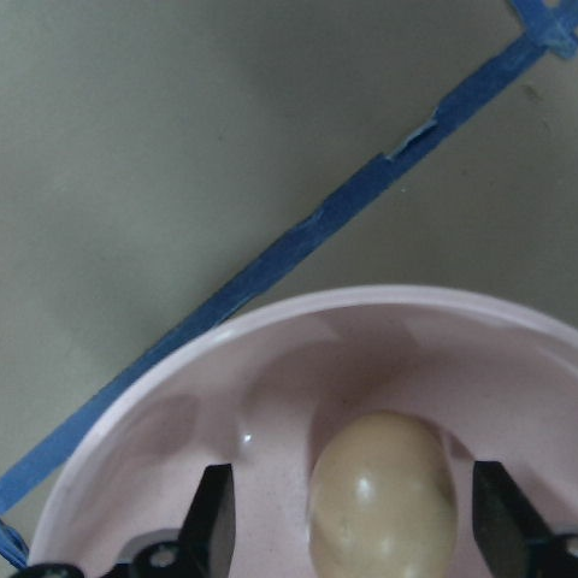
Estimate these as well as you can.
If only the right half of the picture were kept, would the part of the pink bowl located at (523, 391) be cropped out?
No.
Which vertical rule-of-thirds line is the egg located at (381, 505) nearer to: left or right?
Right.
